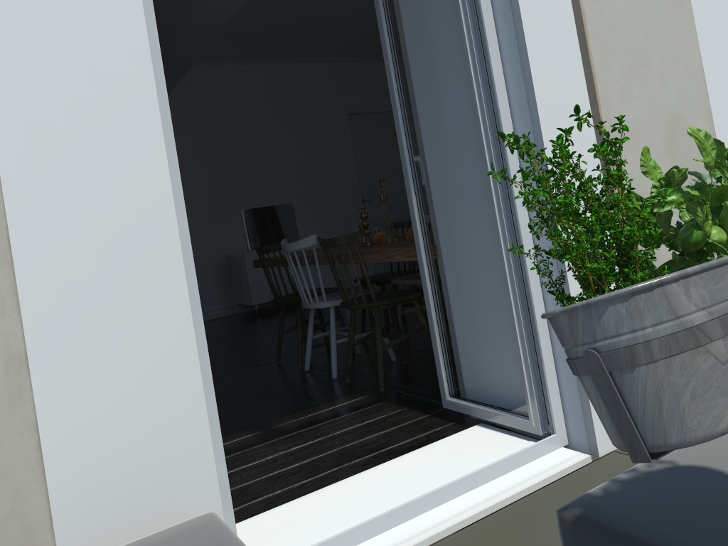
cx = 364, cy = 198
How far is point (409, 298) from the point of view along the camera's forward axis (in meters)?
3.33

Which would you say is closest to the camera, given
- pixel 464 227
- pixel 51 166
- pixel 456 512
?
pixel 51 166

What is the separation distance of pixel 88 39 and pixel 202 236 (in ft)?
20.7

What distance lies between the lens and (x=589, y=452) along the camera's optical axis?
2.05m

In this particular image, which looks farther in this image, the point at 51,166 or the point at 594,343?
the point at 51,166

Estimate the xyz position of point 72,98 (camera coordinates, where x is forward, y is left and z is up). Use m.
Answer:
(1.35, 0.63, 0.21)

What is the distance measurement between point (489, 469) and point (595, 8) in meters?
1.54

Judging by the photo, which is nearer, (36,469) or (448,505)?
(36,469)

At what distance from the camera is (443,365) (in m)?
2.59

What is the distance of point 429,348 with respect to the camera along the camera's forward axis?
13.1 ft

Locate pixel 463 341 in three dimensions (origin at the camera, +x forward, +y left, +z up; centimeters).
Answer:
(1478, -236, -338)

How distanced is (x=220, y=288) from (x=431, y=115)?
9742 mm

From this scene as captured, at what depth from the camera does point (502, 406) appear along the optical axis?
14.7 metres

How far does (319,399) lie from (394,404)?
481 mm

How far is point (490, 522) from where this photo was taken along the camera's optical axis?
1.73m

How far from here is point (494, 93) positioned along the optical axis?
2.17 metres

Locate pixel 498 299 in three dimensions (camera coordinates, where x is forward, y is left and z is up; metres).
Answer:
(15.75, -3.39, -2.55)

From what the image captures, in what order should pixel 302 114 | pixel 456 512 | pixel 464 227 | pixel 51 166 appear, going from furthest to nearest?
pixel 464 227 → pixel 302 114 → pixel 456 512 → pixel 51 166

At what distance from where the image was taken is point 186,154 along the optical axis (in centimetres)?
749

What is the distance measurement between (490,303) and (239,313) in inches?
369

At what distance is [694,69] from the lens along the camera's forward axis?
93.2 inches

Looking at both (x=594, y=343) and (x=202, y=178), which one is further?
(x=202, y=178)

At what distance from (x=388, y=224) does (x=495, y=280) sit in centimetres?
1252
